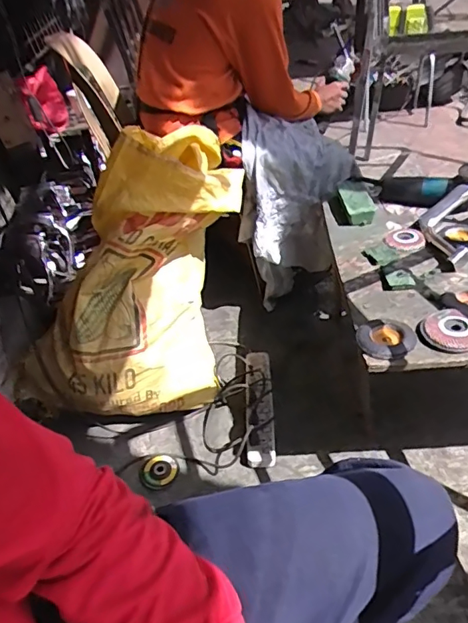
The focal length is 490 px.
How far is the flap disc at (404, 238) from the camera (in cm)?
107.0
